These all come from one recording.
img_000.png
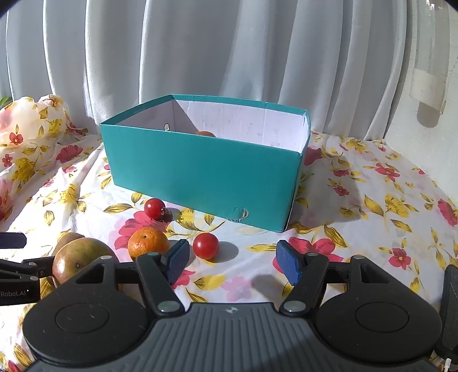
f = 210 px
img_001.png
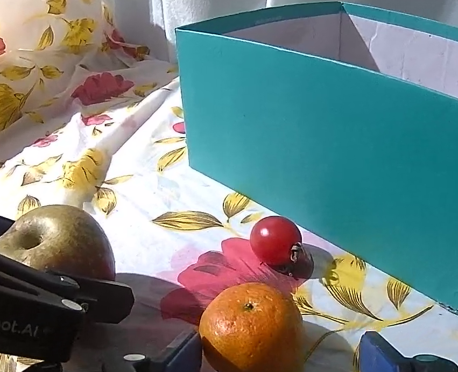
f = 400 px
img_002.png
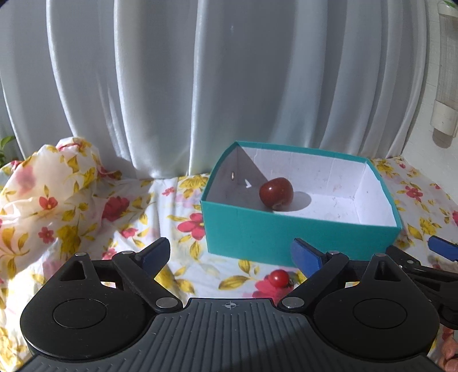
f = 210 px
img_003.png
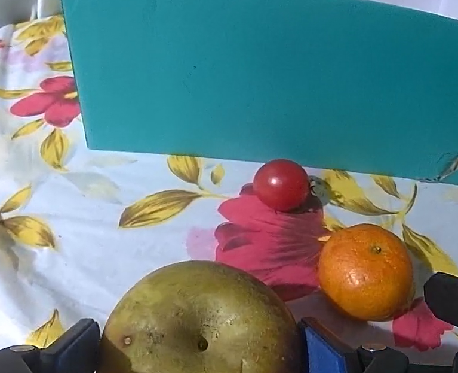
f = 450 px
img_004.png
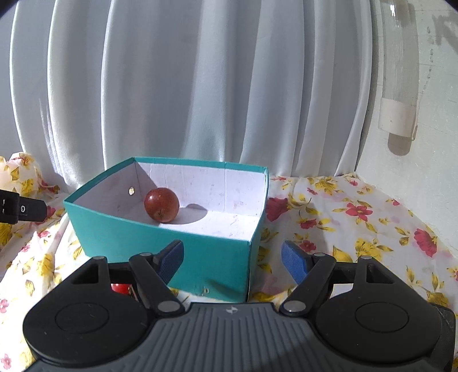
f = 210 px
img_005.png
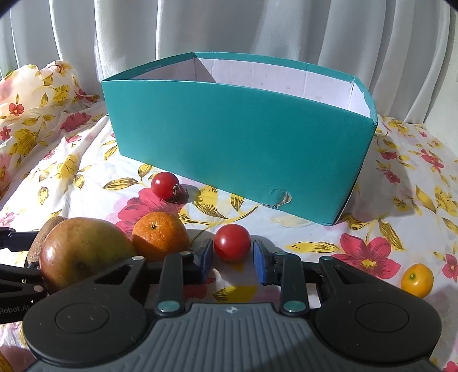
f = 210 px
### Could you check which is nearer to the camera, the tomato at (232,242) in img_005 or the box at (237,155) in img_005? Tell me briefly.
the tomato

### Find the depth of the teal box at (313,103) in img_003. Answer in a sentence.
The teal box at (313,103) in img_003 sits about 0.24 m away.

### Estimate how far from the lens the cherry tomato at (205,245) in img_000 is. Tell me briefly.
Its depth is about 0.21 m.

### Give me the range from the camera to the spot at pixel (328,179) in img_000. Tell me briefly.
About 0.36 m.

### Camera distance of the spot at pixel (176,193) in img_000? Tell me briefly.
About 0.28 m from the camera.

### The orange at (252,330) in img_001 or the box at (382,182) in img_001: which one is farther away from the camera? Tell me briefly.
the box

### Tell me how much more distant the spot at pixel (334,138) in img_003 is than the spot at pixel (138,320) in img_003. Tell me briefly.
The gap is 0.14 m.

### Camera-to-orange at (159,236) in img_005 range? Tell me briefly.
The orange at (159,236) in img_005 sits about 0.14 m away.

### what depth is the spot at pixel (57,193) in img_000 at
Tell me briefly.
Maybe 0.30 m.

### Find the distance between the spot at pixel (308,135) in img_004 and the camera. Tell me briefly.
I'd say 0.53 m.

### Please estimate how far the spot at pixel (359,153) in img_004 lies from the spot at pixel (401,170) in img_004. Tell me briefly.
Roughly 0.18 m in a straight line.

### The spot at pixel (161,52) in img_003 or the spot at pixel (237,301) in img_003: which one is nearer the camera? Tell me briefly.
Going with the spot at pixel (237,301) in img_003.

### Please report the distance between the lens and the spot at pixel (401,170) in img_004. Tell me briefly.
Around 0.43 m.

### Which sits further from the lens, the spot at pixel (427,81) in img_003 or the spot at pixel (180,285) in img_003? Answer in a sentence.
The spot at pixel (427,81) in img_003 is the more distant one.

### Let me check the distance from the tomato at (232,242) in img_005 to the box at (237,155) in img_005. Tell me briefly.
The distance is about 0.07 m.

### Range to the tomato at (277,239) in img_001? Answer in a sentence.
The camera is 0.21 m from the tomato at (277,239) in img_001.

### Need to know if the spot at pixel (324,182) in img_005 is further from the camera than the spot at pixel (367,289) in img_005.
yep

